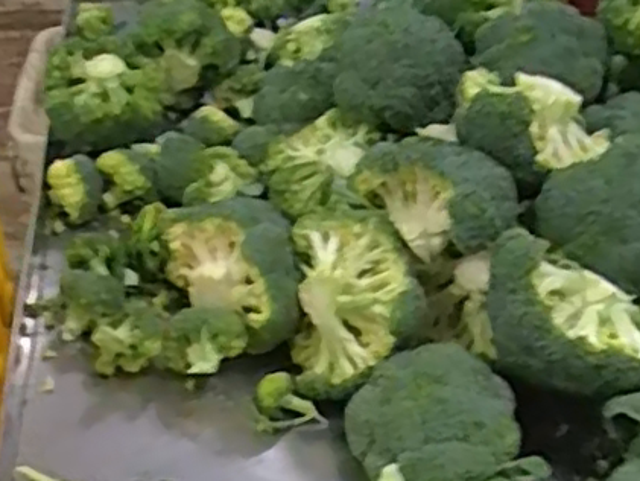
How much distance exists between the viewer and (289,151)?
849mm

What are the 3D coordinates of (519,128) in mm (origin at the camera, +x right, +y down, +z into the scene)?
(151, -85, 680)

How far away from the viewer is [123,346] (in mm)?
707

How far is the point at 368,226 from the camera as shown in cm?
69.8

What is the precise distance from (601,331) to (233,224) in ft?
0.957

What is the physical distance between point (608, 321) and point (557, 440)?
0.115 metres

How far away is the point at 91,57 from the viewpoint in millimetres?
915

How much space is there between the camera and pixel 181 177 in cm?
85.0

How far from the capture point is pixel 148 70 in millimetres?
928

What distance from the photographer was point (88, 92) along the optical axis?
915mm

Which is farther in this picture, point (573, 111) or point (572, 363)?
point (573, 111)

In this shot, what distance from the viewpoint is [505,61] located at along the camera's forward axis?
791 millimetres

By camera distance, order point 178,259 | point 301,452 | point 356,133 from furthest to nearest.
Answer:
1. point 356,133
2. point 178,259
3. point 301,452

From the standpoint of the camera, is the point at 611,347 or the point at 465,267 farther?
the point at 465,267

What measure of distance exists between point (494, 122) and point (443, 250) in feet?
0.356

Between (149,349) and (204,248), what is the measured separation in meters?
0.094

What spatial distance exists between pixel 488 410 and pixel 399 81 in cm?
32.9

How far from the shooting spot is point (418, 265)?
0.743 meters

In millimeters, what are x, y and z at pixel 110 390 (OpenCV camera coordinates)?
(-165, 118, 714)

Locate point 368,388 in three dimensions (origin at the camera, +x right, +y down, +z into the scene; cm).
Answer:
(3.5, 10.7, 65.1)

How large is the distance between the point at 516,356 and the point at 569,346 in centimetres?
4.3

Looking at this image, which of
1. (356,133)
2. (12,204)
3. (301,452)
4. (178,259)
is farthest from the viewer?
(12,204)
